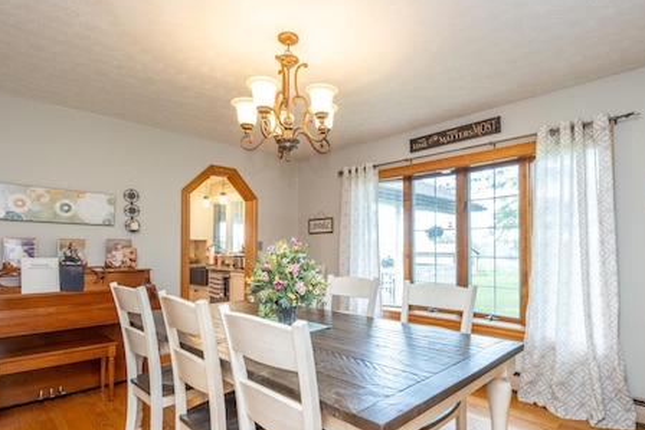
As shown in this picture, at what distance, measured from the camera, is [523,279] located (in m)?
3.03

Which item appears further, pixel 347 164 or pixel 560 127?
pixel 347 164

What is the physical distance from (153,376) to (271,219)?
3.02m

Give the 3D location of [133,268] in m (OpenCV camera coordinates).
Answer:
(-1.75, 0.51, 3.52)

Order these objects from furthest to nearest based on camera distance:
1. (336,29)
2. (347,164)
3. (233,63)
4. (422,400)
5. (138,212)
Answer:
(347,164) → (138,212) → (233,63) → (336,29) → (422,400)

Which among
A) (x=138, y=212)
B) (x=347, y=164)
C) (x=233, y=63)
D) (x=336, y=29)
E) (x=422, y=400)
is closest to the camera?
(x=422, y=400)

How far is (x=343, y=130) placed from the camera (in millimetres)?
3873

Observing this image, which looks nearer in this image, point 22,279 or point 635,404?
point 635,404

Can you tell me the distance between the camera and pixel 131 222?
3707 millimetres

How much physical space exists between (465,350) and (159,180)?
135 inches

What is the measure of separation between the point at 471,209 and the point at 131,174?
3308 mm

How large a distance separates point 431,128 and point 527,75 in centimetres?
114

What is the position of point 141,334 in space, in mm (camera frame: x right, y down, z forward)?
(-921, 622, 1910)

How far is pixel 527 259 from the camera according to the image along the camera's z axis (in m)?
3.01

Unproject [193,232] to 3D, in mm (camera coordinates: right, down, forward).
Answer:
(-2638, 395, 7818)

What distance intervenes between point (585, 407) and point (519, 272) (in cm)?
111

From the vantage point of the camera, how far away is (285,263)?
1863mm

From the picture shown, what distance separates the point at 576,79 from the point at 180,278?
3964 millimetres

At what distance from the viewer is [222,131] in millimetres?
3980

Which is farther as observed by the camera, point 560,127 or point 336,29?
point 560,127

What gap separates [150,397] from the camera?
1921 mm

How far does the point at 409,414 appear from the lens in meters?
0.99

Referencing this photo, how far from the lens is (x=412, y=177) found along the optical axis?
155 inches
